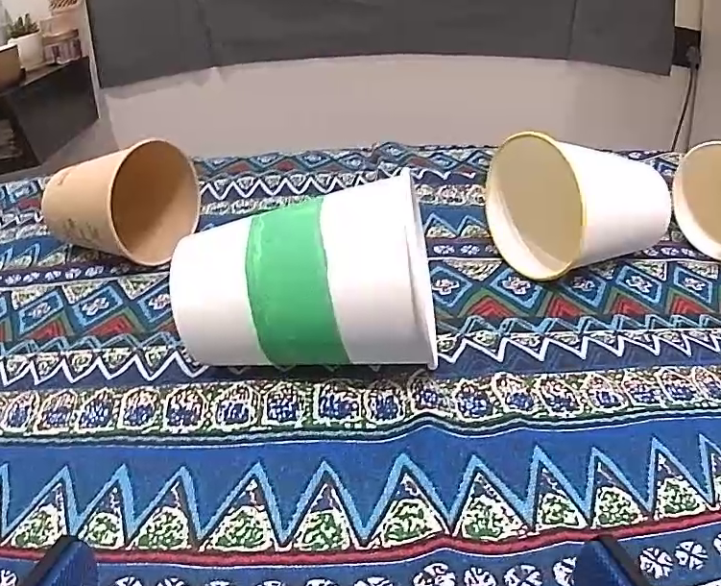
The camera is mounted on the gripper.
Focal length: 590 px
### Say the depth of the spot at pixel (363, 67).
107.2 cm

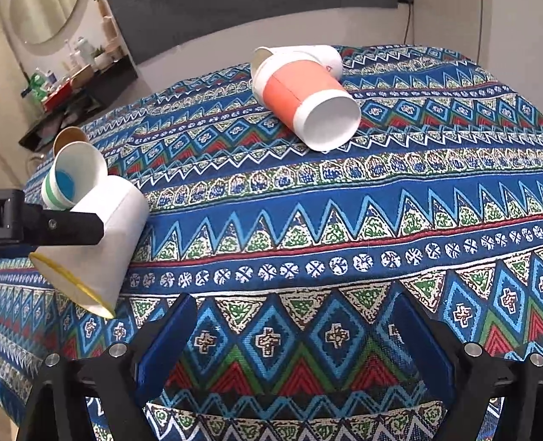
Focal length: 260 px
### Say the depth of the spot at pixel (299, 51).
21.7 cm

